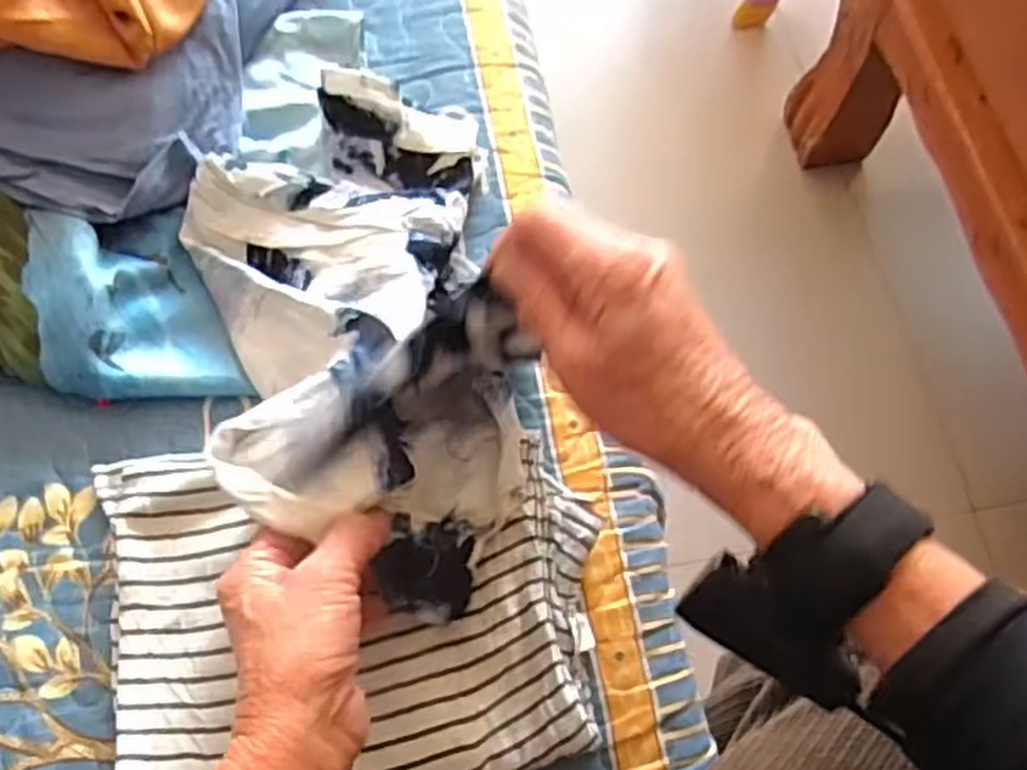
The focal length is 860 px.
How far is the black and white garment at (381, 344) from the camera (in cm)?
45.4
